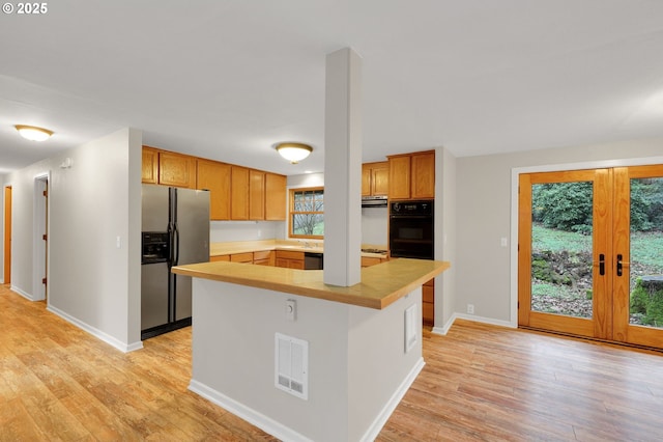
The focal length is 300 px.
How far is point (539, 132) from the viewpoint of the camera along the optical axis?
3148mm

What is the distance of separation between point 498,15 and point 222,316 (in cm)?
245

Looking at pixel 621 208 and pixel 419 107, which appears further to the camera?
pixel 621 208

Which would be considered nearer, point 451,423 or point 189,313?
point 451,423

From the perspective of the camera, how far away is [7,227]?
6.12 m

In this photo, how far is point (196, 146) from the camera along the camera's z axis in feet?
12.6

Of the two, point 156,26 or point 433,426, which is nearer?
point 156,26

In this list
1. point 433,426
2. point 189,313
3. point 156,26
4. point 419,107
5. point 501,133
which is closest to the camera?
point 156,26

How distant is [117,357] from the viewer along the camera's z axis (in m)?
2.98

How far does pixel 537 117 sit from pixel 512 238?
180cm

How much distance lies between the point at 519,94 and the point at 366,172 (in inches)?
107

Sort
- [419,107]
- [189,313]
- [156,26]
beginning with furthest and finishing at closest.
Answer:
[189,313], [419,107], [156,26]

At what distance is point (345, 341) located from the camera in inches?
65.1

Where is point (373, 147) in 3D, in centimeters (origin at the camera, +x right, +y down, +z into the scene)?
(54, -93, 383)

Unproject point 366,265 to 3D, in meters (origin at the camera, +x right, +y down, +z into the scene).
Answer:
(0.53, 0.68, 4.59)

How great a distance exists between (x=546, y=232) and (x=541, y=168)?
828mm

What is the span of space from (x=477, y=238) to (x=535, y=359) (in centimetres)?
166

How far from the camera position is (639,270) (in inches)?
133

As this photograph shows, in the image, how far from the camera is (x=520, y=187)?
396 centimetres

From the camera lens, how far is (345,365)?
1657 millimetres

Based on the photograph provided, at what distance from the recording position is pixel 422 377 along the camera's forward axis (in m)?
2.70

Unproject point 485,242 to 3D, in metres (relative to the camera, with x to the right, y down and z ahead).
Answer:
(2.15, 0.30, 4.18)

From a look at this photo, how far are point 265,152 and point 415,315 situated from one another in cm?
284
